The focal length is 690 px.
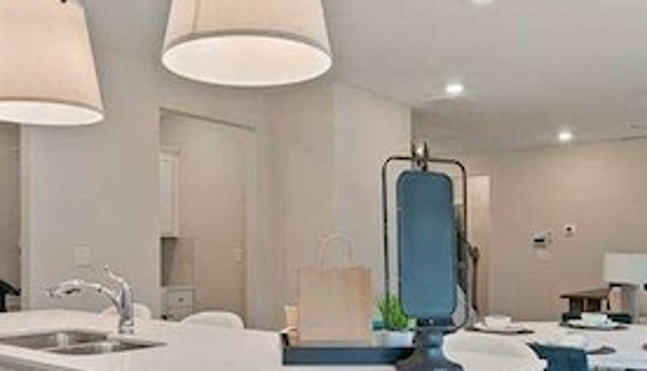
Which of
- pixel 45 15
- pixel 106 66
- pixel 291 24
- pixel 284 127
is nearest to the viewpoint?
pixel 291 24

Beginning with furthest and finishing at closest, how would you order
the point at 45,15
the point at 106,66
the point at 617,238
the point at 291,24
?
the point at 617,238
the point at 106,66
the point at 45,15
the point at 291,24

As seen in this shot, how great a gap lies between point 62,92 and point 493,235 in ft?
27.0

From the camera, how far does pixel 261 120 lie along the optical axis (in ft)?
21.0

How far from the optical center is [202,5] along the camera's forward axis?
1.60 meters

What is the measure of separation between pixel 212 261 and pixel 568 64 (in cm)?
383

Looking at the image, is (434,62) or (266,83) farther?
(434,62)

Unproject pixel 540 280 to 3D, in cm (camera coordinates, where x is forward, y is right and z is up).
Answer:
(937, 288, -130)

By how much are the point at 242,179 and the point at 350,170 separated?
1.16 m

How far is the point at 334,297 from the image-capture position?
6.23ft

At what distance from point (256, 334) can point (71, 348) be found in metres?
0.66

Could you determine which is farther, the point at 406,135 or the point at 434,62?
the point at 406,135

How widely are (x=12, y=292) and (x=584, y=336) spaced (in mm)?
4121

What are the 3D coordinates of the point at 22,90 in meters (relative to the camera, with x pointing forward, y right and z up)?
(2.35, -1.03, 0.32)

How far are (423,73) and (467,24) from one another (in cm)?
120

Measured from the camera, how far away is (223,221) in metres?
7.26

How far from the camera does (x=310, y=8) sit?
1.67 metres

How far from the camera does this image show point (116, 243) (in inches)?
192

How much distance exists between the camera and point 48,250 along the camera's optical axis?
14.5 ft

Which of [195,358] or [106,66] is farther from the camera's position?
[106,66]

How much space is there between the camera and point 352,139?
244 inches

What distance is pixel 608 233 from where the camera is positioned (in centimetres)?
897

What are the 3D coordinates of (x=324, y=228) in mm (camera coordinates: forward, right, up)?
(6043, -1, -391)
